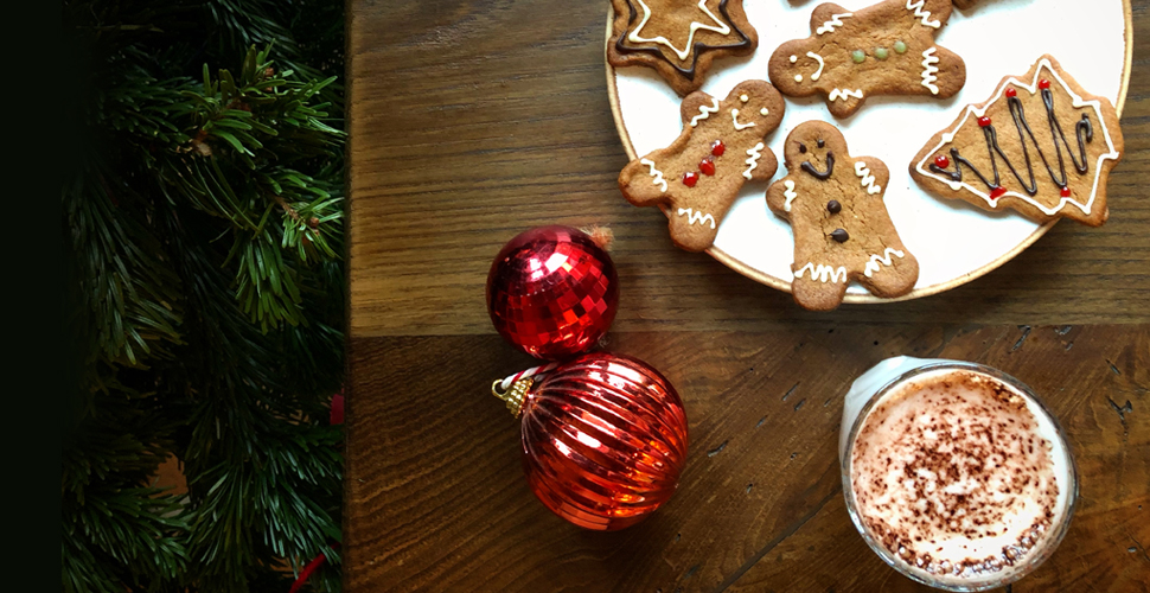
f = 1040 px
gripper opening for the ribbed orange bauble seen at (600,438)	78 mm
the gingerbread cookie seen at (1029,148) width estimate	68 mm
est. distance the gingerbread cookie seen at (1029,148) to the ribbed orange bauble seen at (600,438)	247 mm
